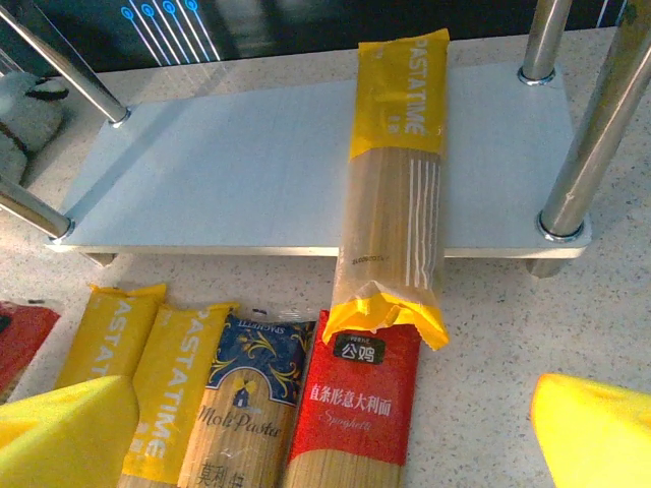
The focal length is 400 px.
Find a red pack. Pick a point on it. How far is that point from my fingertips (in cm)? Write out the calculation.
Where the fingertips would meet: pixel (332, 395), depth ≈ 9.3 cm
Red pack: pixel (358, 393), depth ≈ 29.6 cm
Forward = object depth − fingertip depth = 29.6 − 9.3 = 20.3 cm
Right of the fingertips ≈ 2.2 cm
Down from the fingertips ≈ 7.4 cm
Distance = √(forward² + right² + down²) = √(20.3² + 2.2² + 7.4²) = 21.7 cm
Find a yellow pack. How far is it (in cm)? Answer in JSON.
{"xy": [118, 317], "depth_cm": 38.5}
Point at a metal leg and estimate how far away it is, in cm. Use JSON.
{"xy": [625, 75], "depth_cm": 17.7}
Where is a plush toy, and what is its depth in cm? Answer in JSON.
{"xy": [31, 106], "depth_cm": 55.5}
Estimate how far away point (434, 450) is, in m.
0.29
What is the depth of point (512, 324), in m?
0.32
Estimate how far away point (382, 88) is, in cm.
35.3
